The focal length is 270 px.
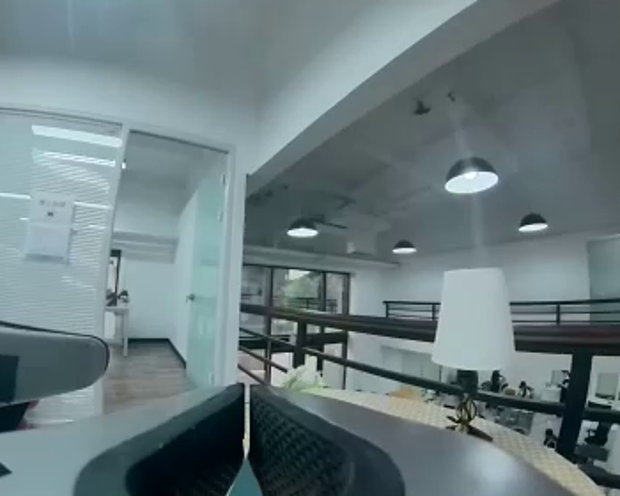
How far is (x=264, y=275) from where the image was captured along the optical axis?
222.70 inches

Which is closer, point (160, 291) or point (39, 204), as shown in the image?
point (39, 204)

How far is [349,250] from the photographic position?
502.9cm

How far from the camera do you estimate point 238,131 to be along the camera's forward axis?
2.200 meters

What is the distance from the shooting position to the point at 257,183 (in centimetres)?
238.6

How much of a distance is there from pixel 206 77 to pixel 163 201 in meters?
2.606

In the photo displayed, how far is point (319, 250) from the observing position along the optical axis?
5664 millimetres

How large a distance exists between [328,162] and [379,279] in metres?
3.778

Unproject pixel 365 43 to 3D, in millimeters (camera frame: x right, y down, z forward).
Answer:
(335, -1071, 1239)

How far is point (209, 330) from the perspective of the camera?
2009 millimetres

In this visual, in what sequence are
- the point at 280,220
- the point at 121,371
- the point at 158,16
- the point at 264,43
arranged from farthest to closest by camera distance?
the point at 280,220
the point at 121,371
the point at 264,43
the point at 158,16

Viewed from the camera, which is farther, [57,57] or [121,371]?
[121,371]

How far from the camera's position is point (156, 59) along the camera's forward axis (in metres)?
1.802

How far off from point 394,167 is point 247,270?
11.113ft

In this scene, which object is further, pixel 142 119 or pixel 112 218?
pixel 142 119

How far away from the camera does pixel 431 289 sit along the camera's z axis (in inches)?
227.96

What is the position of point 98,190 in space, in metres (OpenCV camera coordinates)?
(-1.458, -0.427, 1.475)

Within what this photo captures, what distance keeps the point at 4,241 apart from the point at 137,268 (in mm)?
2968

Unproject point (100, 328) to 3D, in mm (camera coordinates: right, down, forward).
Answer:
(-1365, 539, 1366)

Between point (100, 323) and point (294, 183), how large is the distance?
12.833 ft

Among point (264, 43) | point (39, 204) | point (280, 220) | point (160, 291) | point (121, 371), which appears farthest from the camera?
point (280, 220)

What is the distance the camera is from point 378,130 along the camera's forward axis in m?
3.265

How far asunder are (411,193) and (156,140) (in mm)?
4497
